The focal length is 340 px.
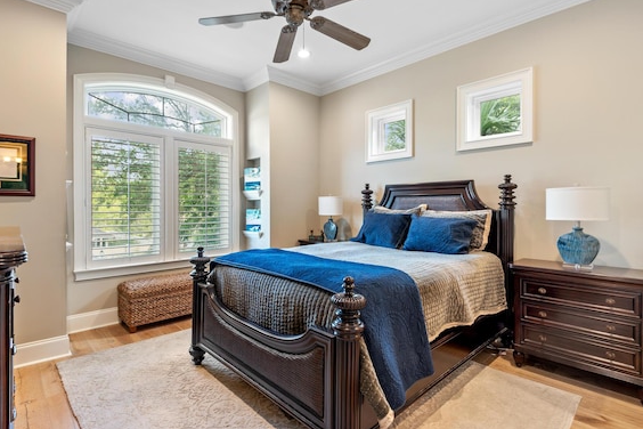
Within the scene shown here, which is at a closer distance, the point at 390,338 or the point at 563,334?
the point at 390,338

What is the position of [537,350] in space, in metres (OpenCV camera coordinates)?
(1.62, 1.02, 2.62)

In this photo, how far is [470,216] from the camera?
3.18 meters

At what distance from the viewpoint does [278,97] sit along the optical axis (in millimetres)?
4463

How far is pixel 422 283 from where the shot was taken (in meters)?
2.07

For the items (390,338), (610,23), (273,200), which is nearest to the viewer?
(390,338)

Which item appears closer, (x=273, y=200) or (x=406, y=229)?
(x=406, y=229)

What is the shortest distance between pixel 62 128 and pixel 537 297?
4081 mm

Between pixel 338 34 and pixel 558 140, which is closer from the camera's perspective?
pixel 338 34

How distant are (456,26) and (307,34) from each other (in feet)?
4.88

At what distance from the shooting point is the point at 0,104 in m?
2.54

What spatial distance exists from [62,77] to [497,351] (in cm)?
439

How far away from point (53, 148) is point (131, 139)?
1032 mm

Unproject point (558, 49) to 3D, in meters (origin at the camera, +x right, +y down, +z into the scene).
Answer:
(2.03, -1.42, 2.91)

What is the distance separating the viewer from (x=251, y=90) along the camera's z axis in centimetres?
466

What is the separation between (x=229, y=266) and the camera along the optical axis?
253 cm

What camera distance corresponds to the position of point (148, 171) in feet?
12.7

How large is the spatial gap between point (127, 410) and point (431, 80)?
3.99m

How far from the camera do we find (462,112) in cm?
350

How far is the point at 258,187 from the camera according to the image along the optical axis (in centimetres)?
450

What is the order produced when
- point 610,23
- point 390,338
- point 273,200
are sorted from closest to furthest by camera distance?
point 390,338 < point 610,23 < point 273,200

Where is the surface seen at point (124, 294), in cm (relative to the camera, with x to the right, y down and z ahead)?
(-201, 82, 345)

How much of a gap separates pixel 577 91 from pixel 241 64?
11.5 ft
